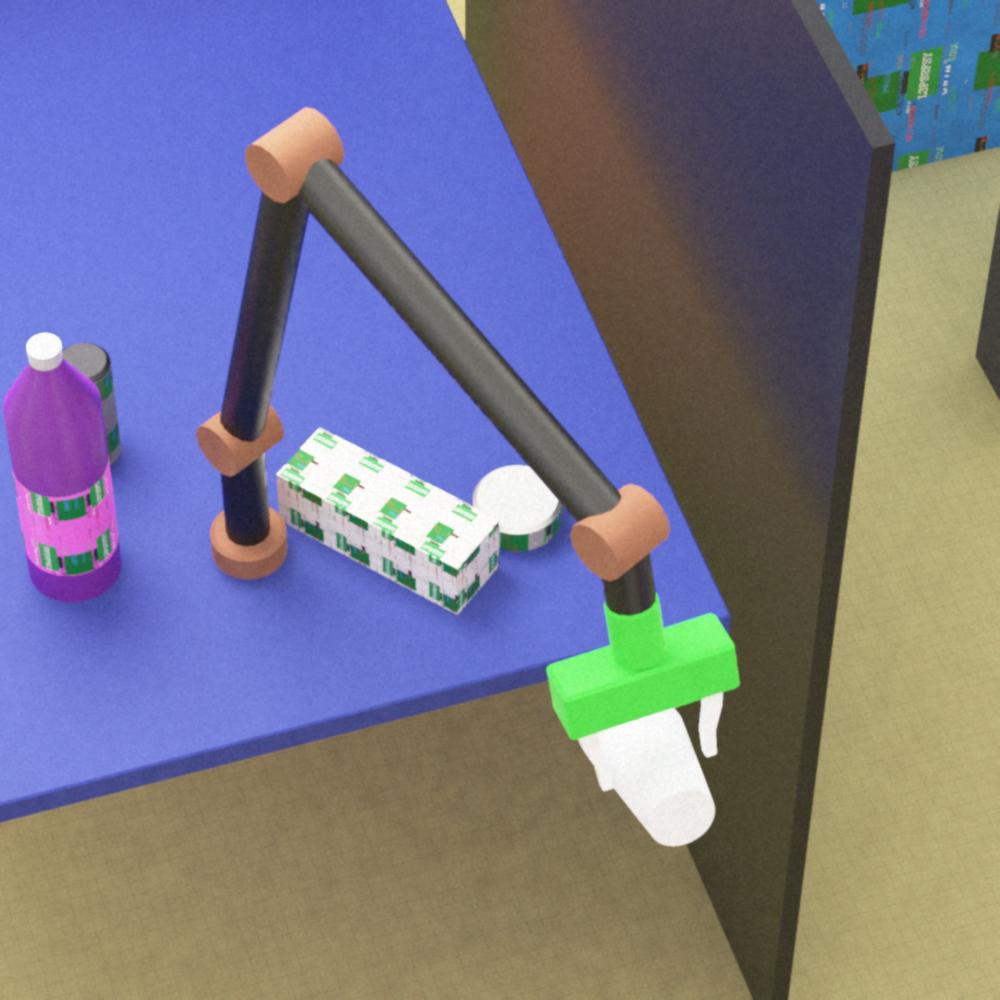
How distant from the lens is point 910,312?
463.9cm

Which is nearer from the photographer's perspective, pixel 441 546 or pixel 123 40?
pixel 441 546

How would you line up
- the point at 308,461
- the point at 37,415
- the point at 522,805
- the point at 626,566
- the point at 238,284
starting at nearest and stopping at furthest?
the point at 626,566 < the point at 37,415 < the point at 308,461 < the point at 238,284 < the point at 522,805

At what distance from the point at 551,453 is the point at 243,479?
0.500 m

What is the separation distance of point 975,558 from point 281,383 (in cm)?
119.3

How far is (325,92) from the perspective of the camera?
12.395 ft

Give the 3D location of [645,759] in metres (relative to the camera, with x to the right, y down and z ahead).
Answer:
(0.123, 0.219, 2.996)

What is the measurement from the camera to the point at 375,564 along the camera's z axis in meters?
3.355

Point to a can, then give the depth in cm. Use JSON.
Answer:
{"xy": [519, 507], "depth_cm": 336.9}

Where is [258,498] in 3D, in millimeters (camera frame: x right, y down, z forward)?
(-224, -1, 3291)

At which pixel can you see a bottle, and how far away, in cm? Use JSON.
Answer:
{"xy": [62, 476], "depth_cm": 319.8}

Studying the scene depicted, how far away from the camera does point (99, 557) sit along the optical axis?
3305mm

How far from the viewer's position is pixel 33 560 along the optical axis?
10.870 ft

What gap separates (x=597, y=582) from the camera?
3.356 metres

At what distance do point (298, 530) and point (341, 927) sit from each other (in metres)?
0.784

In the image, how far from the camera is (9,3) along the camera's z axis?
3.865 m

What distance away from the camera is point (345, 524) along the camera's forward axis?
333.8cm

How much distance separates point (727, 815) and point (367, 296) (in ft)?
2.403
